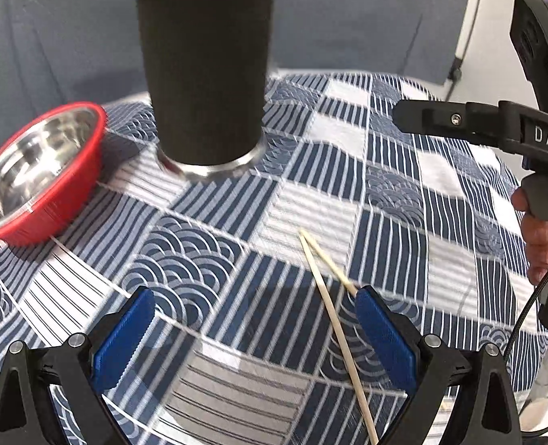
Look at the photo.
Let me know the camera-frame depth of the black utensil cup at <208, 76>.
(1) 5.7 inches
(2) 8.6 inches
1
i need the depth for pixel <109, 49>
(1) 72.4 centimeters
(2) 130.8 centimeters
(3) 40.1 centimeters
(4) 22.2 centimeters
4
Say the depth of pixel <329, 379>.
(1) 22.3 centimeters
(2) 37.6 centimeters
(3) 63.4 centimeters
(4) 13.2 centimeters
4
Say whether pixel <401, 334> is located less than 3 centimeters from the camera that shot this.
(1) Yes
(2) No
2
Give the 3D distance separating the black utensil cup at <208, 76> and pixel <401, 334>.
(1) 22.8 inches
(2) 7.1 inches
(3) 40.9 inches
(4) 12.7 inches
2
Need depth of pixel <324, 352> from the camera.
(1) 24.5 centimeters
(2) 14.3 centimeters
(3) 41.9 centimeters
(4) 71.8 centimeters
2
